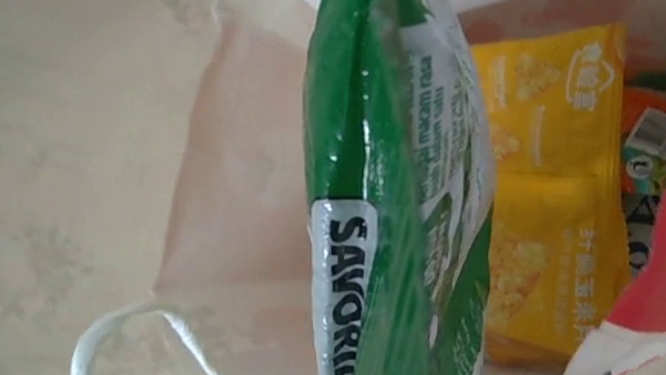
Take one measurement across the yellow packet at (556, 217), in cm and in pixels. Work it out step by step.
Actual size ≈ 14.0 cm
Edges: (549, 35), (563, 362)
Size in pixels = √((563 - 549)² + (362 - 35)²) = 327 px
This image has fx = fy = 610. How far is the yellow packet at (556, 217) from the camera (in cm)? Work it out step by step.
Distance = focal length · actual size / size in pixels = 610 · 14.0 / 327 = 26.1 cm
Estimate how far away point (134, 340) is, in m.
0.630
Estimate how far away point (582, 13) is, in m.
0.294
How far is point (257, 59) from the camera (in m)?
0.254
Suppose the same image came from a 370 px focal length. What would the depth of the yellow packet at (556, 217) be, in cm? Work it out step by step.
Distance = focal length · actual size / size in pixels = 370 · 14.0 / 327 = 15.8 cm
